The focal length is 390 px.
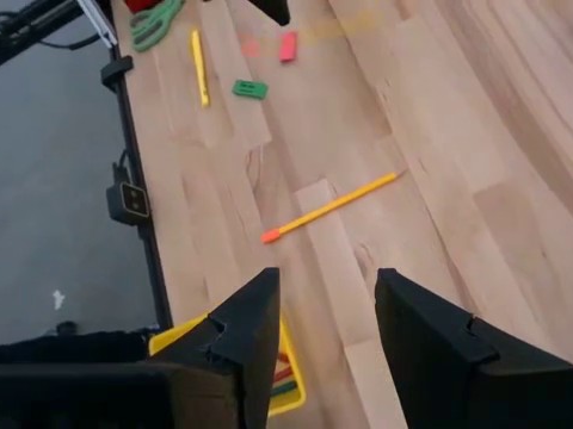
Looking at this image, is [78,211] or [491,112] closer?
[491,112]

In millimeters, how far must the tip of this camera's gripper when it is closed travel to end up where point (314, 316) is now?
333

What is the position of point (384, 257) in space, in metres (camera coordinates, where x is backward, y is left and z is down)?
(-0.419, -0.107, 0.047)

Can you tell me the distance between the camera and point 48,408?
0.036m

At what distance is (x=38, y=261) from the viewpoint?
1.726m

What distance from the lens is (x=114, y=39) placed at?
2.147 ft

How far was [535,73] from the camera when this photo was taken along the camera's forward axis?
16.41 inches

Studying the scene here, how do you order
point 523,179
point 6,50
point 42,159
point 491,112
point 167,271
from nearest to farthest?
1. point 523,179
2. point 491,112
3. point 167,271
4. point 6,50
5. point 42,159

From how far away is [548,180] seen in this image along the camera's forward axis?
1.265ft

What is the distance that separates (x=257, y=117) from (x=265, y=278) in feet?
1.480

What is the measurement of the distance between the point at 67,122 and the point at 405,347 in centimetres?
217.3

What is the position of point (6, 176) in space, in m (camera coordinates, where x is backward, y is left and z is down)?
(-1.955, 1.402, -0.188)

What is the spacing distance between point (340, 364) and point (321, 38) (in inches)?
16.24

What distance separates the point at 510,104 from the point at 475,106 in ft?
0.115

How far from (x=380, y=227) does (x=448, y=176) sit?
92mm

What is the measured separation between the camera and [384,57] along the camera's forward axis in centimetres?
48.3

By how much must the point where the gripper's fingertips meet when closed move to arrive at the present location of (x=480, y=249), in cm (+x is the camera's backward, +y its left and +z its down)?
(-28.1, -18.6, 1.7)

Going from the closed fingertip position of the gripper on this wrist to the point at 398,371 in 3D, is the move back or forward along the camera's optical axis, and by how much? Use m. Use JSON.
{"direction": "back", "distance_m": 0.020}

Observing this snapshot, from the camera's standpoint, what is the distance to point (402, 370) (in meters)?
0.086

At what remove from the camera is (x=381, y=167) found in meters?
0.448

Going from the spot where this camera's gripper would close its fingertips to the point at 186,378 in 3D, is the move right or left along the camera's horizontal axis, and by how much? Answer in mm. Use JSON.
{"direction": "left", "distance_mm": 22}

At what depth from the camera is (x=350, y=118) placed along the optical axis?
1.564 feet

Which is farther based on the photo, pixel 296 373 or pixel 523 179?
pixel 523 179

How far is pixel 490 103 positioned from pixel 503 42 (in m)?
0.079

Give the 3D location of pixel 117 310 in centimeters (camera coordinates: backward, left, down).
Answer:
(-151.0, 65.5, 37.4)

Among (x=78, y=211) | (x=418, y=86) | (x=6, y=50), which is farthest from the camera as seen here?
(x=78, y=211)

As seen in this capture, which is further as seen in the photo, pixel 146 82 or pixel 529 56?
pixel 146 82
